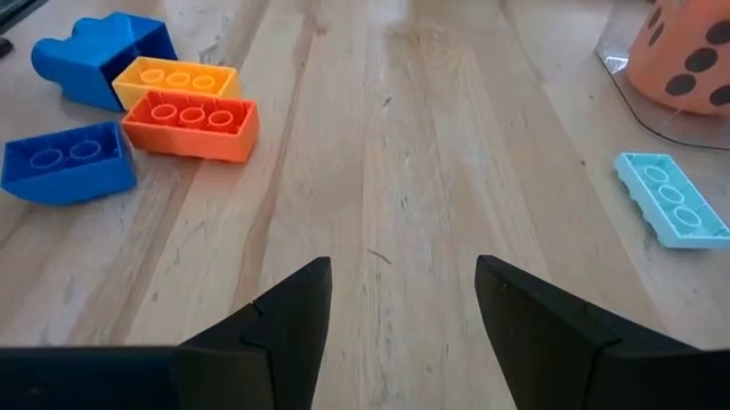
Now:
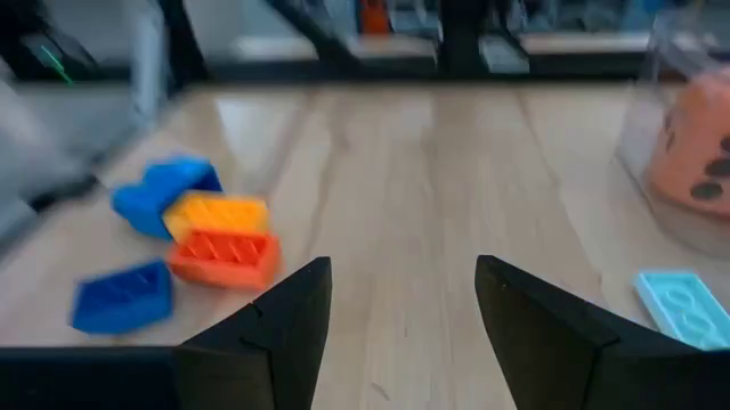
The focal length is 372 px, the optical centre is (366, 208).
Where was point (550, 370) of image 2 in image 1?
on the gripper
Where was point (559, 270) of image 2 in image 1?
[547, 153]
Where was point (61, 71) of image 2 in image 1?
out of view
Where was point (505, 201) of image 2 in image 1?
[492, 90]
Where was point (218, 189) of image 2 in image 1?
[173, 56]
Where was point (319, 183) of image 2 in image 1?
[293, 63]
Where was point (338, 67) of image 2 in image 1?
out of view
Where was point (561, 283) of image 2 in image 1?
[549, 164]
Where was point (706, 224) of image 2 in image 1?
[673, 120]
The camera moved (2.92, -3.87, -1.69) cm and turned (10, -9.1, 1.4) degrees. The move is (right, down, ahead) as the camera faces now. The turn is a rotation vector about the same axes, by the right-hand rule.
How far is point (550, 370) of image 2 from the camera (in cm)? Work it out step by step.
Same point in image 1: it moves with the camera, so can't triangulate
Estimated depth ≈ 6.9 cm
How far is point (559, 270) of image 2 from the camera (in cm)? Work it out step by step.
Same point in image 1: (547, 153)
Lens distortion: small
Corrected for the turn = (547, 153) rotated by (-10, 9.1, -1.4) degrees = (623, 211)
Parallax in x = 623 - 559 = 64 px
Pixels from centre = 623 - 366 = 257 px
Depth = (focal length * move right - pixels from centre * move ahead) / parallax = (372 * 2.92 - 257 * (-1.69)) / 64 = (1086.24 - (-434.33)) / 64 = 1520.57 / 64 = 23.8 cm
